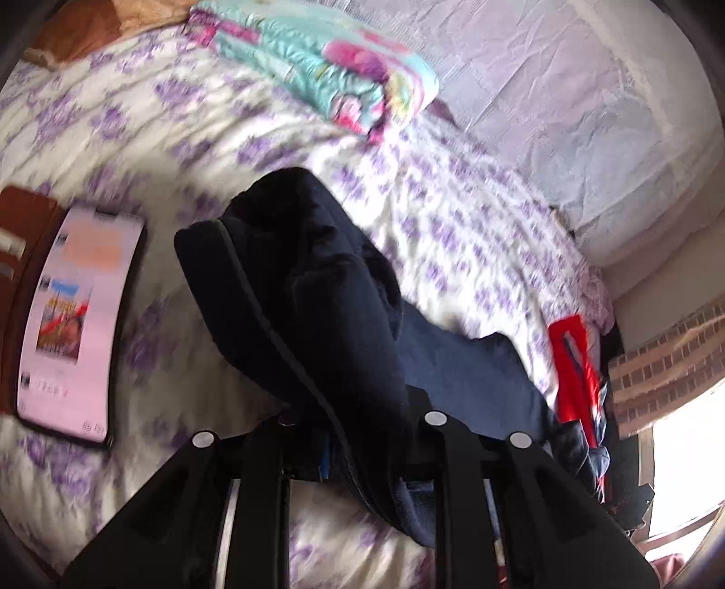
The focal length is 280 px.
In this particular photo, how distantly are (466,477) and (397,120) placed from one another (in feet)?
1.310

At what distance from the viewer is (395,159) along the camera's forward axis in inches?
15.91

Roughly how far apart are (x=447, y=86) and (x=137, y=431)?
0.853m

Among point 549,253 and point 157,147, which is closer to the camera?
point 157,147

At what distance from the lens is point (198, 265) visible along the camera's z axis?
9.4 cm

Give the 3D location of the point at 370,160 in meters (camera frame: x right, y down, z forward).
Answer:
(0.013, -0.178, 0.330)

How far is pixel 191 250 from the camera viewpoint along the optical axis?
9.2 centimetres

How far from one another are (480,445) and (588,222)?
922mm

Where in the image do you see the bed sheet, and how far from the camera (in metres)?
(453, 236), 0.414 metres

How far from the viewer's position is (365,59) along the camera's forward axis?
27.3cm

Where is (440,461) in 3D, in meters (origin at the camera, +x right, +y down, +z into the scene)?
(0.022, 0.044, 0.064)

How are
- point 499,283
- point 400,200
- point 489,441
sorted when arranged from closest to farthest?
point 489,441 → point 400,200 → point 499,283

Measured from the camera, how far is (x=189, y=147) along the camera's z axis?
7.39 inches

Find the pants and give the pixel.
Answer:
[317,299]

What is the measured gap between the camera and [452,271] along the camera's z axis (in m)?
0.365

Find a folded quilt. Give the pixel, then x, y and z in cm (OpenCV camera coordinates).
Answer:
[317,59], at (-5.9, -33.4, 28.1)

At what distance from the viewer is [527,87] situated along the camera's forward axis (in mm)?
464

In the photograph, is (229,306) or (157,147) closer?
(229,306)

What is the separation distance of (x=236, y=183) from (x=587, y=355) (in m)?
0.684

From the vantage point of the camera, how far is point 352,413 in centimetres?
7.9
